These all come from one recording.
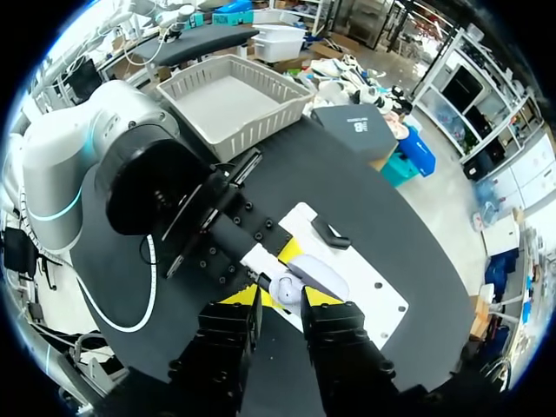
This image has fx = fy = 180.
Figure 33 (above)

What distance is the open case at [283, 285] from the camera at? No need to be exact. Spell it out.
twelve centimetres
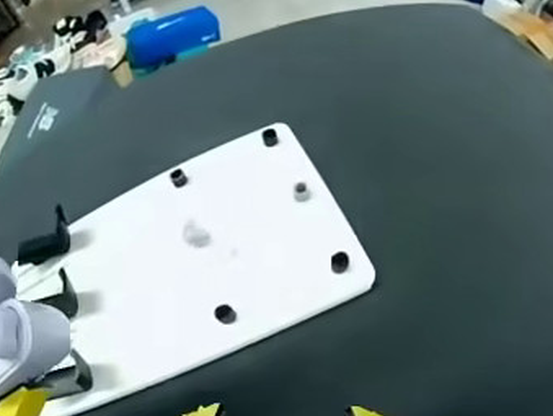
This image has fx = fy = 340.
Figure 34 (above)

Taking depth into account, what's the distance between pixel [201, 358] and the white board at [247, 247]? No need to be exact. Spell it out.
eight centimetres
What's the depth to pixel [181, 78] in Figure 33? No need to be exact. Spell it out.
thirty-four centimetres
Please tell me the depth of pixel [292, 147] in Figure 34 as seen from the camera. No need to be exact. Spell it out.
twenty-eight centimetres
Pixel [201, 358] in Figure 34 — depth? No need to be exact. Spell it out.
twenty centimetres
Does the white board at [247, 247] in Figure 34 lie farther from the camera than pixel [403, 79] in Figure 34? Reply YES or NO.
NO
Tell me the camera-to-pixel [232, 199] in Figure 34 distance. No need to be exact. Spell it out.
twenty-six centimetres
